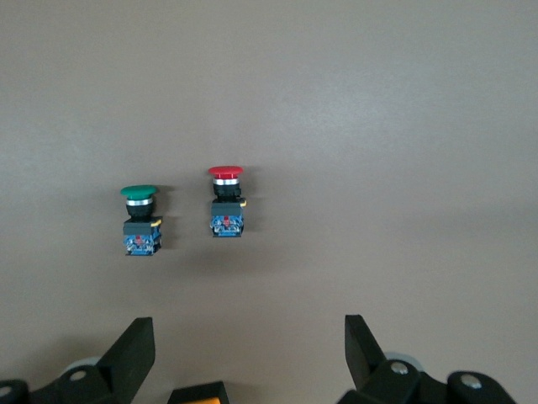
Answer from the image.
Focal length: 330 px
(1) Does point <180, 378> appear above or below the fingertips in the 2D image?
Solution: Point <180, 378> appears below the fingertips in the 2D image.
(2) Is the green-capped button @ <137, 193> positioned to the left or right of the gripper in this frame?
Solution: Left, as far as I can tell.
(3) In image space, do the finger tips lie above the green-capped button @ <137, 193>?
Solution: No.
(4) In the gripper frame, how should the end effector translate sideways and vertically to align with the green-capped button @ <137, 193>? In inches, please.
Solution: Shift 5.3 inches left and 1.9 inches up.
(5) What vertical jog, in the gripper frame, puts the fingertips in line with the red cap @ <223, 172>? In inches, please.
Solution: You'd move 2.8 inches up.
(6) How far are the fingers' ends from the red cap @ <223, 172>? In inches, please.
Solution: Estimated at 8.4 inches.
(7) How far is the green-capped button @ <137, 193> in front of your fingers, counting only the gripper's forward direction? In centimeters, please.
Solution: Close to 20.1 centimeters.
